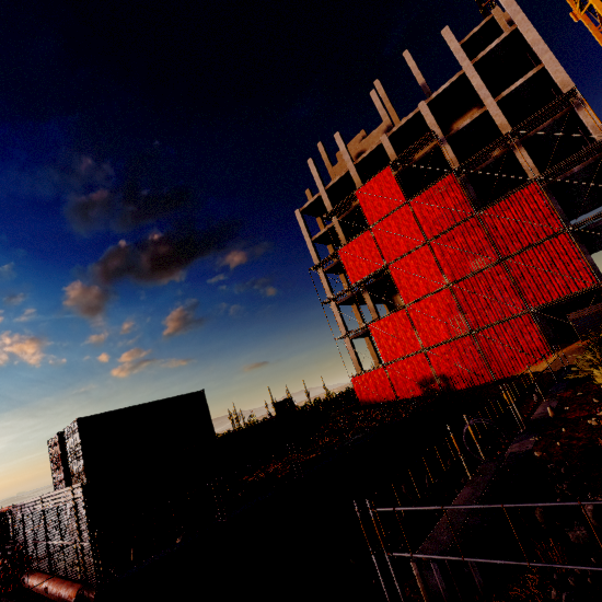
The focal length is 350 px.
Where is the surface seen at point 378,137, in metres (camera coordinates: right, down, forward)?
(8.31, -17.74, 39.17)

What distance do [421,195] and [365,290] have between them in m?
9.36

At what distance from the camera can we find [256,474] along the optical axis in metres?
18.4

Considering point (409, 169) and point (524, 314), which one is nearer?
point (524, 314)

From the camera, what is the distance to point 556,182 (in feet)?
85.4

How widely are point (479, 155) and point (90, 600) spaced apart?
1288 inches

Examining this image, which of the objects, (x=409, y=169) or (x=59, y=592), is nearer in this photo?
(x=59, y=592)

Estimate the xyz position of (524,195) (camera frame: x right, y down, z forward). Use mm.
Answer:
(15406, -7255, 25275)

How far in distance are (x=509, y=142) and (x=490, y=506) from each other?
1224 inches

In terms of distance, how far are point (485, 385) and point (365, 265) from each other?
14189 millimetres

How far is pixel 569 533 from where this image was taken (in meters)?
4.85

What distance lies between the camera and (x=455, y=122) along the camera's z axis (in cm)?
3406

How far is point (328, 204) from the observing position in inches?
1508

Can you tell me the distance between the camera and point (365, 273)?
33.3m

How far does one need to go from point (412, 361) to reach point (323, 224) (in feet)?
68.8

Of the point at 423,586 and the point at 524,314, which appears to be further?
the point at 524,314

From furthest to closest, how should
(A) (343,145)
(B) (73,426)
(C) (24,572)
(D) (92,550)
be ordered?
(A) (343,145) > (B) (73,426) > (C) (24,572) > (D) (92,550)

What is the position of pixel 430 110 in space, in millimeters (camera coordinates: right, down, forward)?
(11664, -17234, 32920)

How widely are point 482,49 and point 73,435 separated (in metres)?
50.5

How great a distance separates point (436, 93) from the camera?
3140 centimetres

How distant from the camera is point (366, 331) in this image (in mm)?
35739

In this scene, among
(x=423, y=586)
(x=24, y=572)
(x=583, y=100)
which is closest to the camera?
(x=423, y=586)

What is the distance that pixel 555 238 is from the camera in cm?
2416
